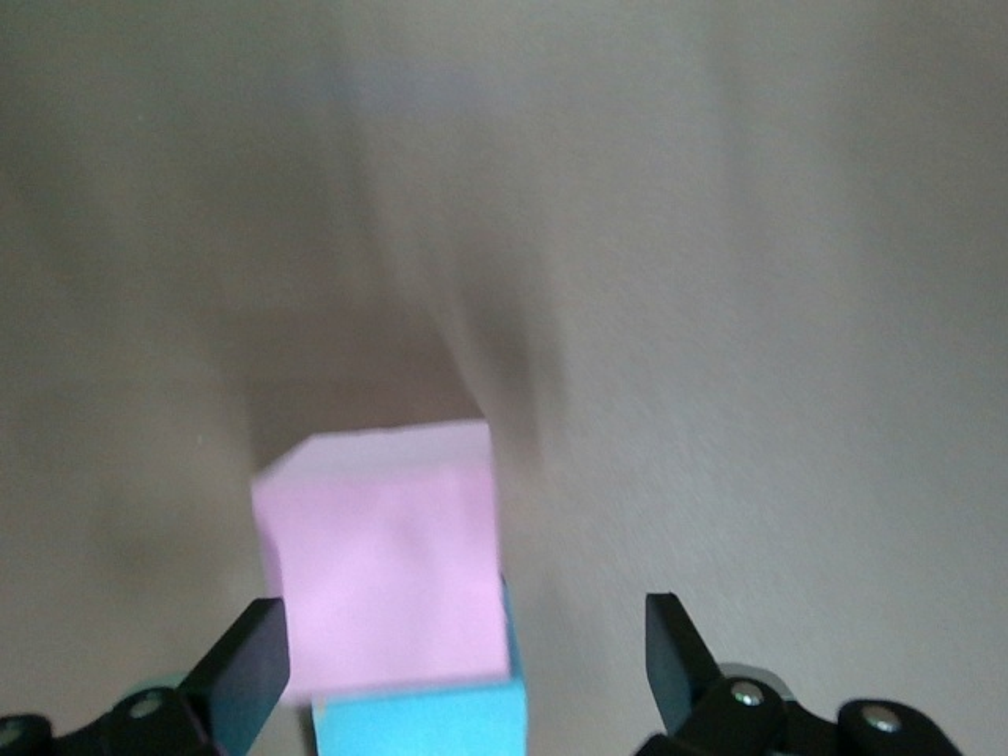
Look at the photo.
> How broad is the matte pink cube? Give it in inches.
Something like 2.3 inches.
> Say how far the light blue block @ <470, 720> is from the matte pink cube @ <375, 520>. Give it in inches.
About 2.5 inches apart.
